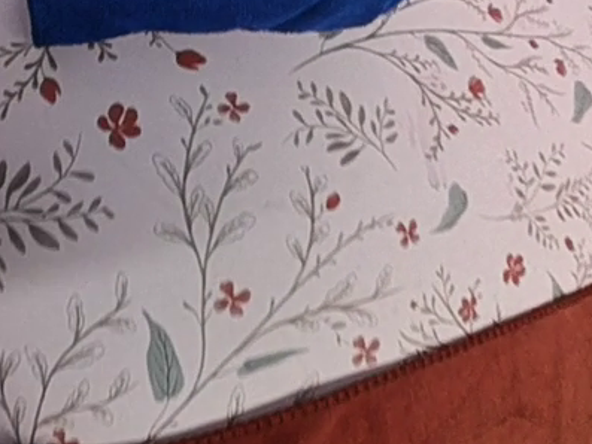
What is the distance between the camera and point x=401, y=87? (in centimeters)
22.7 cm.
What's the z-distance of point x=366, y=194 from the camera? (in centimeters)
21.5 cm.
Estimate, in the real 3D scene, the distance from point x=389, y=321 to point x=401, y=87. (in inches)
4.2 in.
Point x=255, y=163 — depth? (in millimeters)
199 mm.
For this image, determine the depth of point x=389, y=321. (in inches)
8.5 in.
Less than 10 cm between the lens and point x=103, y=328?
No.
